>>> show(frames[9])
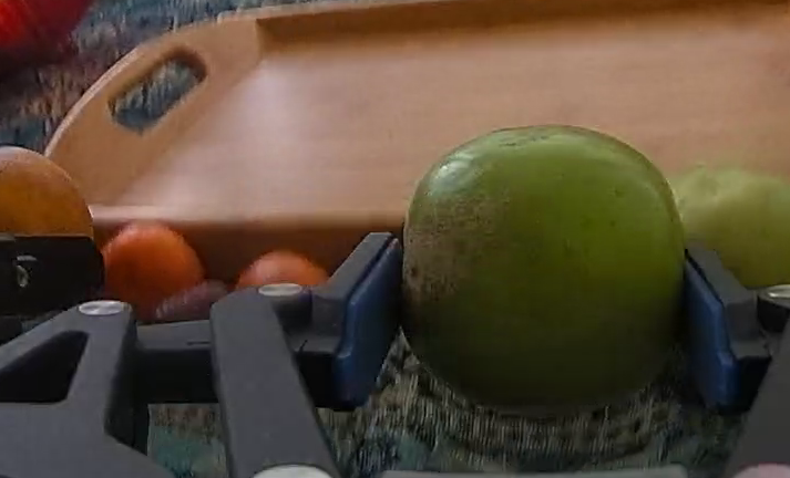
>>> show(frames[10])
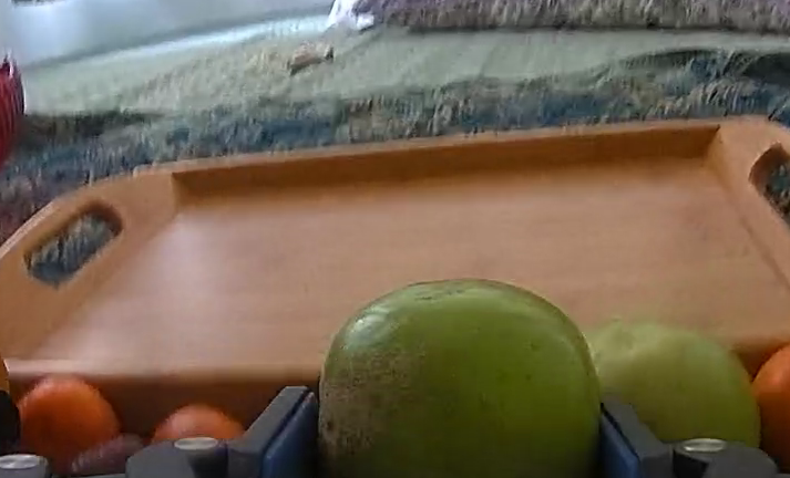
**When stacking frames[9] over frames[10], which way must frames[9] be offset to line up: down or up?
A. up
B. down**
B.

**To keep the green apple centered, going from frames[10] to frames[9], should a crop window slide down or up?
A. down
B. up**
B.

